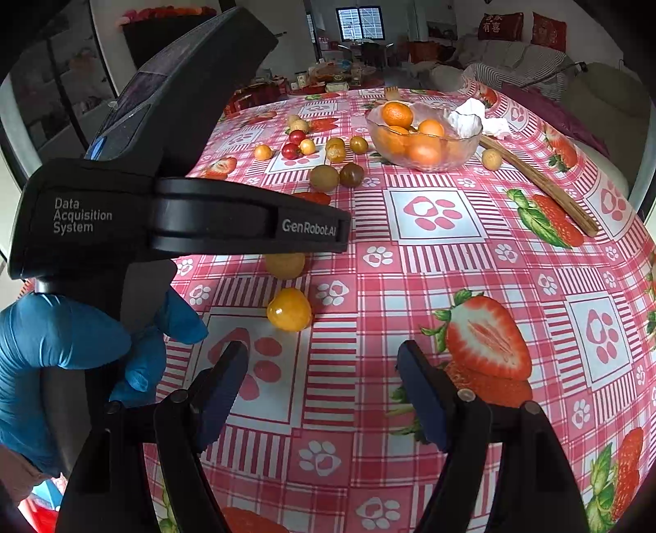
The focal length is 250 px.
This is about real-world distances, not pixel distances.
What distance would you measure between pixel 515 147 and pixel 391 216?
0.885 ft

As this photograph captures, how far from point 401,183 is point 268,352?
0.598 feet

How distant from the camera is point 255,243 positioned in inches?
2.63

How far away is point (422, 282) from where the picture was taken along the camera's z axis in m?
0.15

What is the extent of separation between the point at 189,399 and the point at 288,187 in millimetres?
211

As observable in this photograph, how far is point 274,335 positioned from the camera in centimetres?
14.1

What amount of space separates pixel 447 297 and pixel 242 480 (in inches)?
5.95

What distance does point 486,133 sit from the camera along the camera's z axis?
9.96 inches

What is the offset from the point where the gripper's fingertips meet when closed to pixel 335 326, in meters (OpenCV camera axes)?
(0.007, -0.011, 0.009)

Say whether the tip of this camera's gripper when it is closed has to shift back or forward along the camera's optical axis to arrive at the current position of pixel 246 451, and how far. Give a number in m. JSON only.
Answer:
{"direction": "back", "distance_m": 0.028}

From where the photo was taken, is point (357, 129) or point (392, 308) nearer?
point (392, 308)

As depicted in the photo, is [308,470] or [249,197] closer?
[249,197]

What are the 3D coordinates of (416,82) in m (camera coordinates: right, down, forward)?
(1.278, -2.648, 2.429)

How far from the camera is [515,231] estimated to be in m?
0.16

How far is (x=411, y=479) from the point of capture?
8.2cm

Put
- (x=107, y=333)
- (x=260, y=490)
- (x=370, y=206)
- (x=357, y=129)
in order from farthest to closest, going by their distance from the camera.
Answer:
(x=357, y=129), (x=370, y=206), (x=260, y=490), (x=107, y=333)

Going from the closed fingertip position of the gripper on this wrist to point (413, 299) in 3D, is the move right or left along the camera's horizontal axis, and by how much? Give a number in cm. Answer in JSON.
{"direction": "right", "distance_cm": 5.3}

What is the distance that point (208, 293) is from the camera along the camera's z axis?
169 mm

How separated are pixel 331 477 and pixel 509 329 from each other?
12.3 cm

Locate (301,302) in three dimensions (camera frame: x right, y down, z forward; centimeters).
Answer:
(-1.0, 1.2, 13.1)

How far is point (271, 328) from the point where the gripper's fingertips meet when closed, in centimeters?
3.5

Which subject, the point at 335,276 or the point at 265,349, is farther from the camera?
the point at 335,276

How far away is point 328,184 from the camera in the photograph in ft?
0.68

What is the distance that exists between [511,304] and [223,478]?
0.19 meters

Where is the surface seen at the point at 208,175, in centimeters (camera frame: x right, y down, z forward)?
(-15.2, -14.2, 29.6)

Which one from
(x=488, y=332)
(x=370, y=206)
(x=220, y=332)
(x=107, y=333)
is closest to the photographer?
(x=107, y=333)

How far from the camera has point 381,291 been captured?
0.482ft
